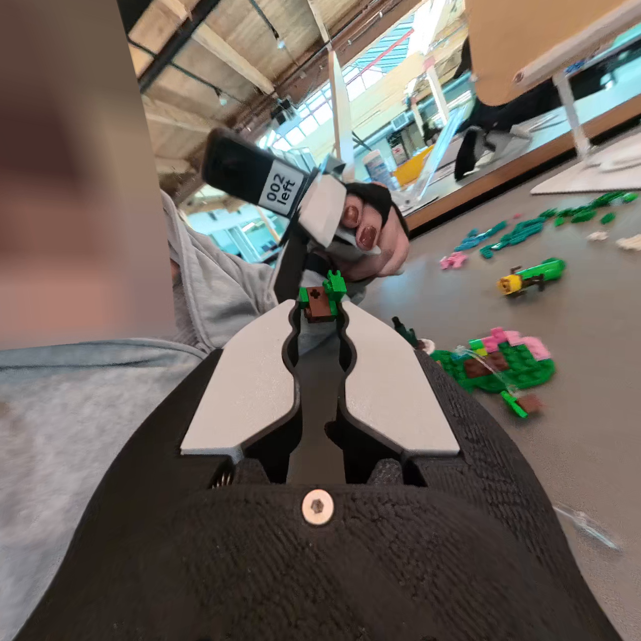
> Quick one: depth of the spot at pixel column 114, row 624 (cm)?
3.8 cm from the camera.
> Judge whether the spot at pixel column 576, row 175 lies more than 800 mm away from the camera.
No.
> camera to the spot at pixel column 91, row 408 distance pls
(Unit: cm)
I'd estimate 17.2 cm.
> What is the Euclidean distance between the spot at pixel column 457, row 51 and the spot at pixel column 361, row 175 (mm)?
It's about 5531 mm.
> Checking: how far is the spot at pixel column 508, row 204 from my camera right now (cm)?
47.0 cm.
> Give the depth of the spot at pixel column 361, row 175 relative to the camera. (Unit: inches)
Roughly 50.0 in.
